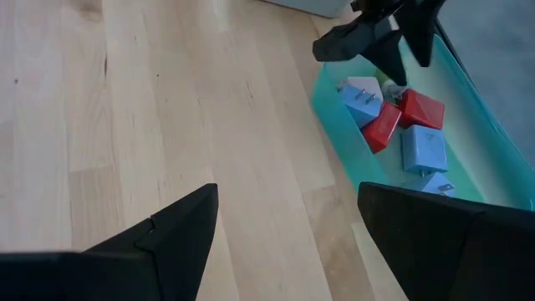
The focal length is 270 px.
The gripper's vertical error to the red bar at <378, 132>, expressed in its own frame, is 3.5 cm down.
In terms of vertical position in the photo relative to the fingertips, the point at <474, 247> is further down.
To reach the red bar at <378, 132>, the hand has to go right.
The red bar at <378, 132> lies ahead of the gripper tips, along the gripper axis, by 19.8 cm.
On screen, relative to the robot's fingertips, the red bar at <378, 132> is higher.
